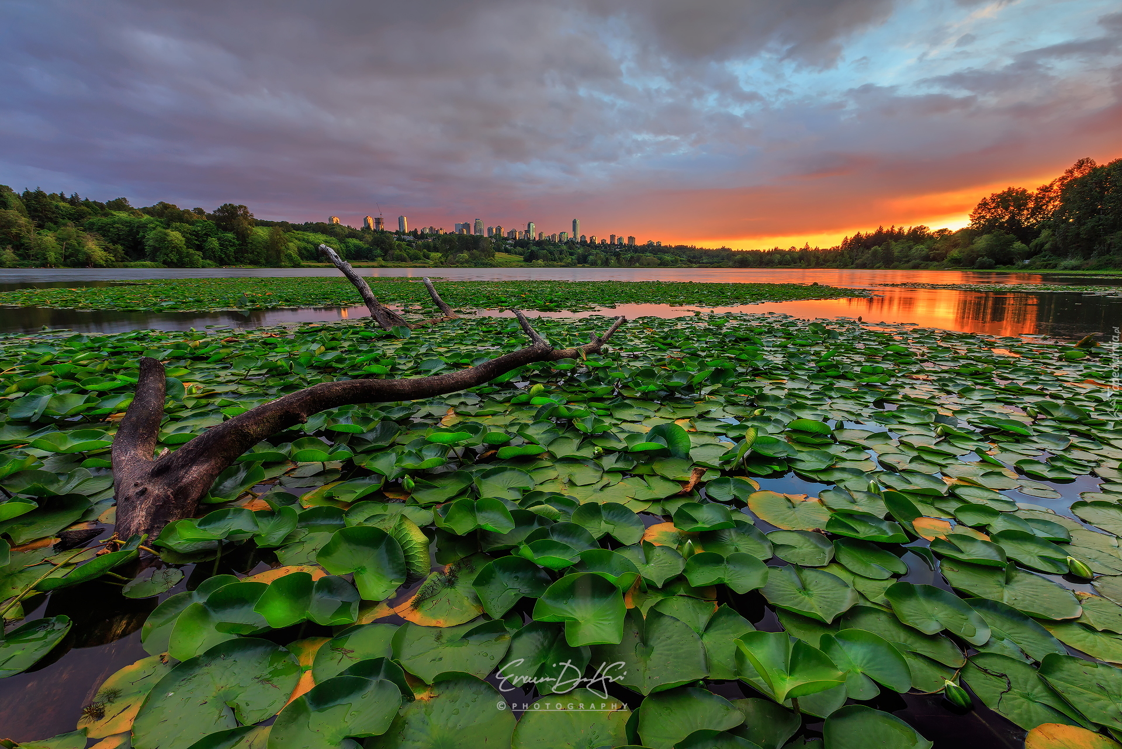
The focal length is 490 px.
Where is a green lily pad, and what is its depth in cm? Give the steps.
Position in the image: (1012, 589)
Opposite edges: (940, 568), (1080, 609)
Span in the image = √((1080 − 940)² + (609 − 568)²) = 146 px
Physical span ≈ 25.5 cm
Distance = focal length × physical span ÷ span in the image = 490 × 25.5 ÷ 146 = 85.6 cm
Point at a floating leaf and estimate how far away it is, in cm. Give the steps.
Position in the image: (1015, 691)
Opposite edges: (966, 663), (1079, 724)
Span in the image = √((1079 − 966)² + (724 − 663)²) = 128 px
Physical span ≈ 17.9 cm
Distance = focal length × physical span ÷ span in the image = 490 × 17.9 ÷ 128 = 68.5 cm
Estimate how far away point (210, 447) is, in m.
1.071
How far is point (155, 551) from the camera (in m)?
0.924
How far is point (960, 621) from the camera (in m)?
0.782
